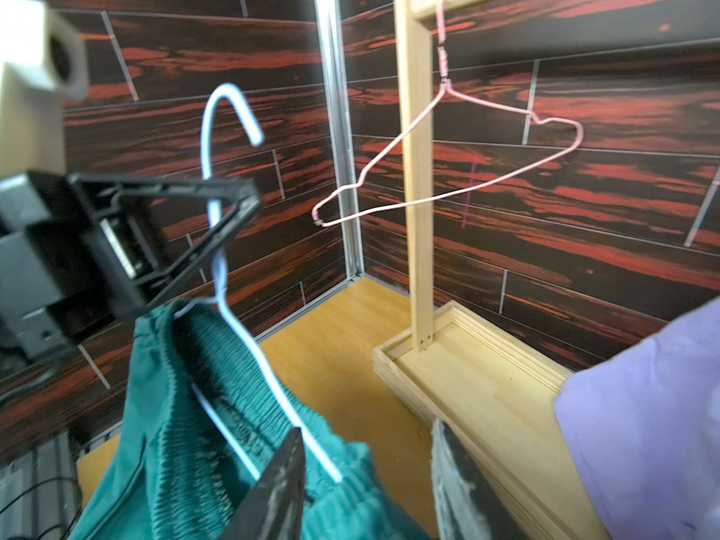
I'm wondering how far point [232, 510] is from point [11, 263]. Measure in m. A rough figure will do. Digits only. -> 0.21
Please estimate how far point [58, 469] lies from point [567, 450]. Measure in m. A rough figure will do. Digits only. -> 0.83
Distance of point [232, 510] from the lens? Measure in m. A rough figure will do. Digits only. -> 0.23
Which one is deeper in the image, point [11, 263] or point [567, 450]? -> point [567, 450]
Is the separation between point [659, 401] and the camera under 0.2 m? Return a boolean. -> False
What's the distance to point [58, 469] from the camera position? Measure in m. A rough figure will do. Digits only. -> 0.51
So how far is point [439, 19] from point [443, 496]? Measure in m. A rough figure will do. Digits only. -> 0.44
